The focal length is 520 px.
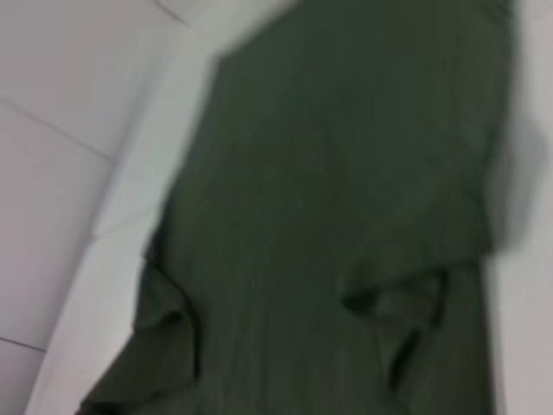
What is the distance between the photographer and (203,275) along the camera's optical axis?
0.582 meters

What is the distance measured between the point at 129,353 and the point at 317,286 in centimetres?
30.4

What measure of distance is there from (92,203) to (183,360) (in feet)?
2.087

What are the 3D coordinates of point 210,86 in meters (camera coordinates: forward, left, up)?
(0.829, 0.113, 0.192)

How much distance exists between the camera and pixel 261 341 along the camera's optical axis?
45.4 centimetres

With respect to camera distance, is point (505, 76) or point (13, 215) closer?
point (505, 76)

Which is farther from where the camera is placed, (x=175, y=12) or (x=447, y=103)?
(x=175, y=12)

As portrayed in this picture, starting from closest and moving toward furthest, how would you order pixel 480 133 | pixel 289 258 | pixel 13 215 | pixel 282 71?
pixel 480 133 → pixel 289 258 → pixel 282 71 → pixel 13 215

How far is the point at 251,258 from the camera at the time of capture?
525 mm

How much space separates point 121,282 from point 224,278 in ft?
0.924

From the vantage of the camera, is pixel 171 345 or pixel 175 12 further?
pixel 175 12

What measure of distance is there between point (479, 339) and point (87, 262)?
761 millimetres

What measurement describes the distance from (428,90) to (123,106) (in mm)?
892

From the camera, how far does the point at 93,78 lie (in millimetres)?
1142

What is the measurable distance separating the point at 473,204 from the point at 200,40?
76.2 cm

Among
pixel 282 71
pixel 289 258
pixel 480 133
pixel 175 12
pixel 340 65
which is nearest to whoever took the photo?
pixel 480 133

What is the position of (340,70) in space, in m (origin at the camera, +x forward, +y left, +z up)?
(0.551, -0.061, 0.145)

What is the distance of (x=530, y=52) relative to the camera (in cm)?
37.2

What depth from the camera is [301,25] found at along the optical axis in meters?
0.673

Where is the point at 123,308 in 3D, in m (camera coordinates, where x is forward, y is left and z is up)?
(0.722, 0.218, -0.137)

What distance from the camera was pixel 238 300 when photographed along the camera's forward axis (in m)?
0.509

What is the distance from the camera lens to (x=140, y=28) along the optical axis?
1.247 meters

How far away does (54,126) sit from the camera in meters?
1.060
